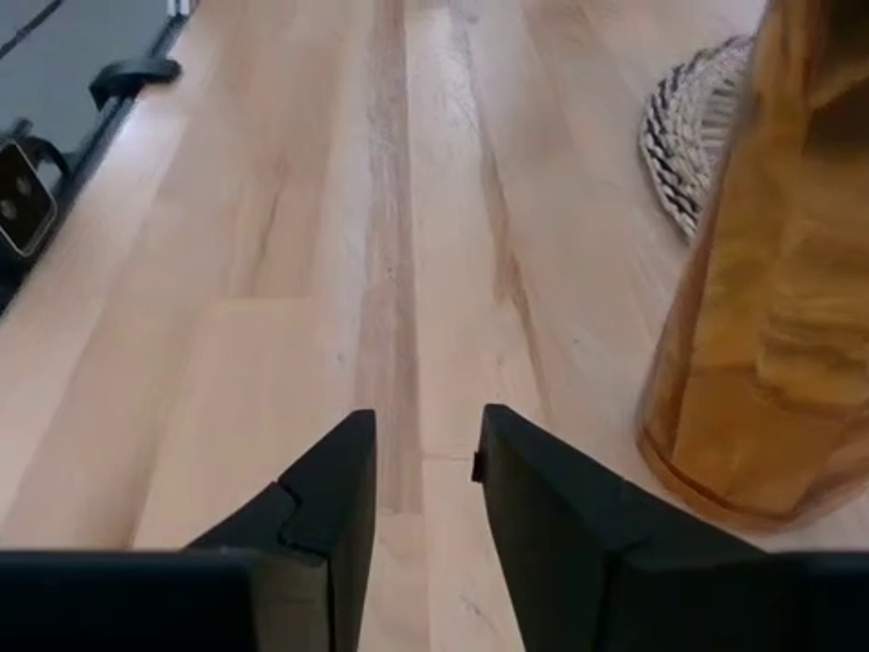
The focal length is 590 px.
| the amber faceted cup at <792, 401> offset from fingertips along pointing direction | 1.2 inches |
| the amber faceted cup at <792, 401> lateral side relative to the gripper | right |
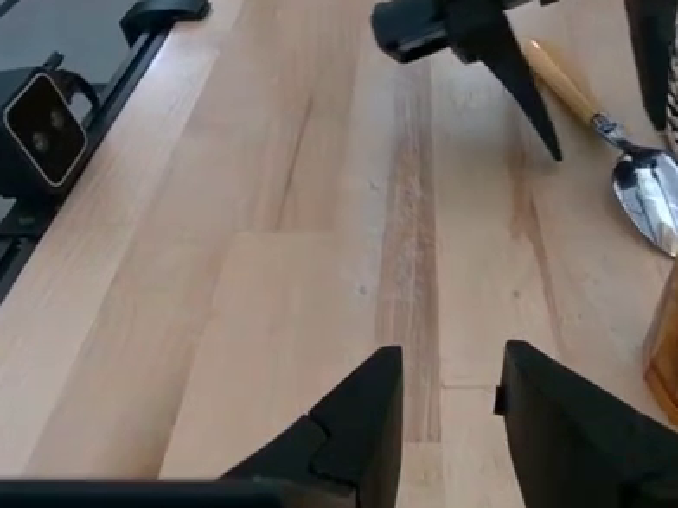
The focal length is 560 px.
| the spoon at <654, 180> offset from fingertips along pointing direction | 6.2 inches |
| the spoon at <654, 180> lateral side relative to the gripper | right |
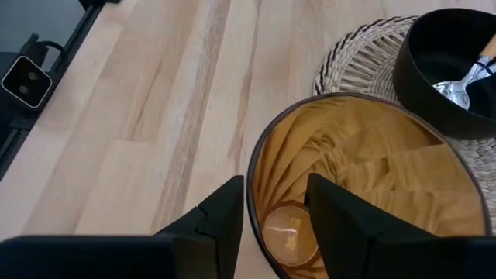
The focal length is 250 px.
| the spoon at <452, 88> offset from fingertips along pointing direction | 7.7 inches |
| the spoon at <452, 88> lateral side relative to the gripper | right |
